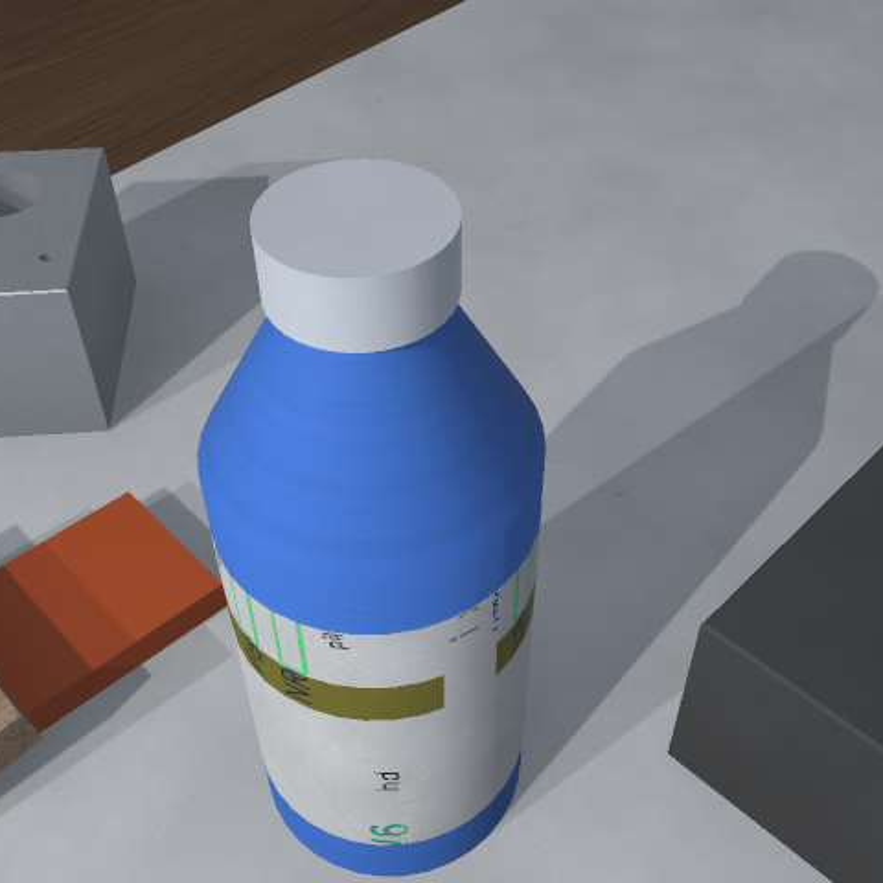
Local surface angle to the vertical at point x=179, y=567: 90 deg
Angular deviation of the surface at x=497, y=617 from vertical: 0 deg
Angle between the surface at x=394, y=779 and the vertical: 0 deg
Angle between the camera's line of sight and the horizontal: 45 deg
